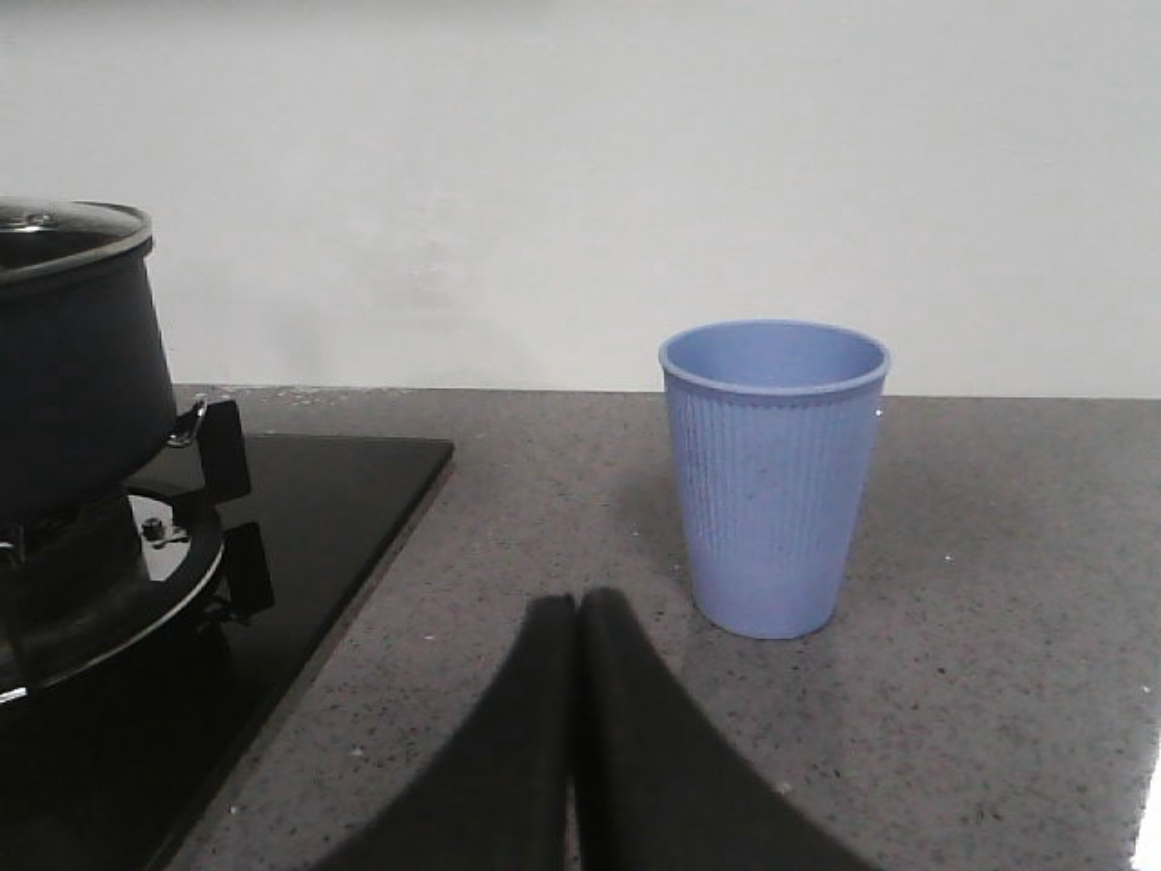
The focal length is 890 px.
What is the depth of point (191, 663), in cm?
33.0
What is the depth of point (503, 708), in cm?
8.3
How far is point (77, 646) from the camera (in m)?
0.33
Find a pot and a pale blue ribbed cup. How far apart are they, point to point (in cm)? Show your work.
Pot: pixel (86, 389), depth ≈ 31.7 cm
Pale blue ribbed cup: pixel (771, 400), depth ≈ 28.5 cm
Difference in the image plane ≈ 23.5 cm
Depth difference = 31.7 - 28.5 = 3.2 cm
Straight-line distance = √(difference in the image plane² + depth difference²) = √(23.5² + 3.2²) = 23.7 cm
